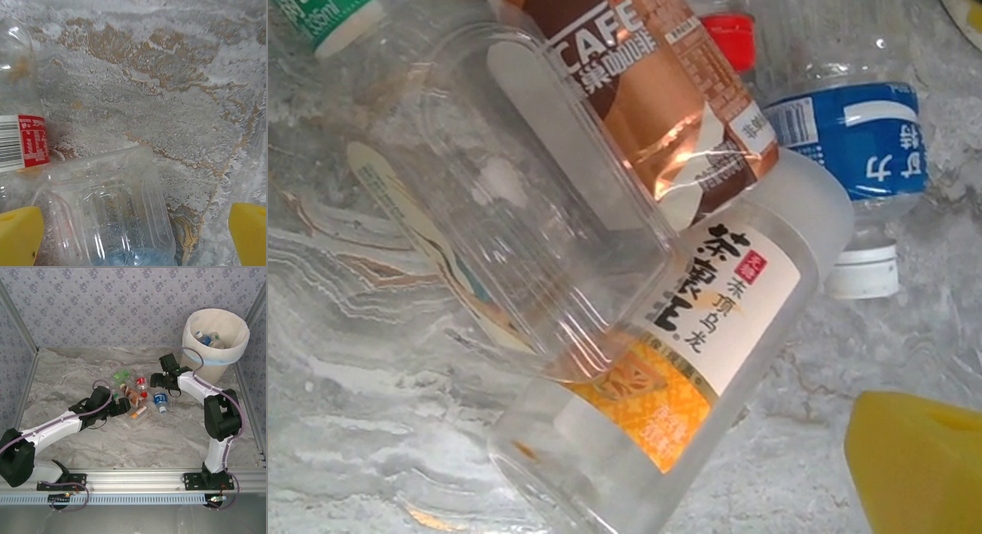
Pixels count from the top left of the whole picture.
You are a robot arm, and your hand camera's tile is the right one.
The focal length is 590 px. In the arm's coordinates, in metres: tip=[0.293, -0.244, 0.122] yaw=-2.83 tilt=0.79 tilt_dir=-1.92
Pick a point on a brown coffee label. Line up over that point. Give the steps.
Brown coffee label: pixel (612, 37)
Spot straight below the gripper: (372, 358)
Offset right in the image: about 0.053 m
Offset up in the image: about 0.095 m
Image right, in the arm's axes = (cos(yaw), sin(yaw)) = (cos(-2.83), sin(-2.83)) = (-0.952, -0.307)
Image up, in the arm's axes = (-sin(yaw), cos(yaw)) = (0.307, -0.952)
Move = offset right * image right + offset up * image up = 0.053 * (-0.952, -0.307) + 0.095 * (0.307, -0.952) = (-0.021, -0.107) m
New position = tip + move = (0.293, -0.244) + (-0.021, -0.107) = (0.272, -0.351) m
Distance to move = sqrt((-0.021)^2 + (-0.107)^2) = 0.109 m
Lined up already (within 0.02 m)? 0.109 >= 0.02, so no
